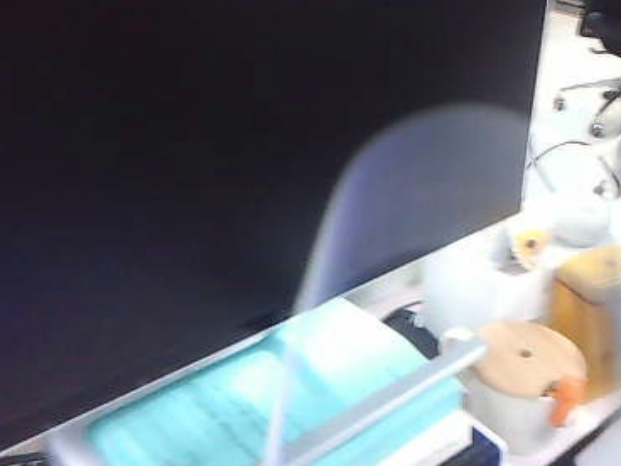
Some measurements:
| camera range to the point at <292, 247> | 513 millimeters |
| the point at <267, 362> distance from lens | 619 millimeters |
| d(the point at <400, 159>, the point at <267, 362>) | 197 millimeters |
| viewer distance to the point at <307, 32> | 451 millimeters |
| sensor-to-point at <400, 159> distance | 547 millimeters |
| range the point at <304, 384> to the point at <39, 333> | 230 millimeters |
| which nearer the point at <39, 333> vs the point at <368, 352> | the point at <39, 333> |
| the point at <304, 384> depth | 597 millimeters |
